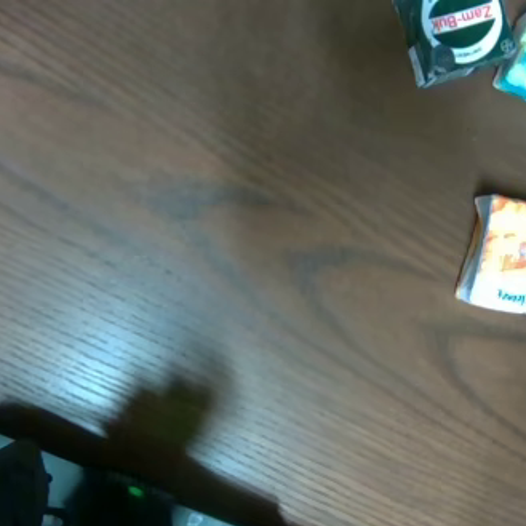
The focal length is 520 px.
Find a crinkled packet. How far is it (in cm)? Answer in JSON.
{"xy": [517, 224], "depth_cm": 33.3}
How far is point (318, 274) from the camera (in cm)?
35.0
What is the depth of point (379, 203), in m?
0.353
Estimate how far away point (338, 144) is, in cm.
34.7
